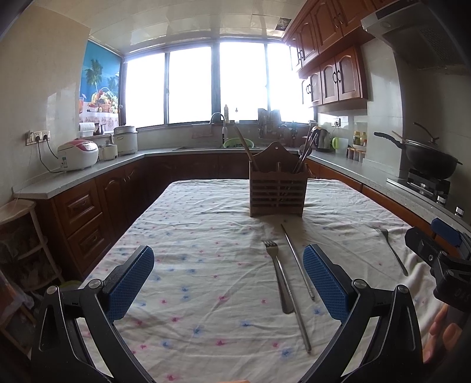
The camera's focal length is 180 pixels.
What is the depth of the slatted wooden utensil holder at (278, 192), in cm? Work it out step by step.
True size ≈ 18.8 cm
Edges: (279, 142), (280, 213)
Size in the image = √((280 − 279)² + (213 − 142)²) = 71 px
Depth = focal length × true size ÷ size in the image = 180 × 18.8 ÷ 71 = 47.7 cm
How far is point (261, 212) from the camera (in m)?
0.456
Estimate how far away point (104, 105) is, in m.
1.673
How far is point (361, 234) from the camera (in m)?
0.336
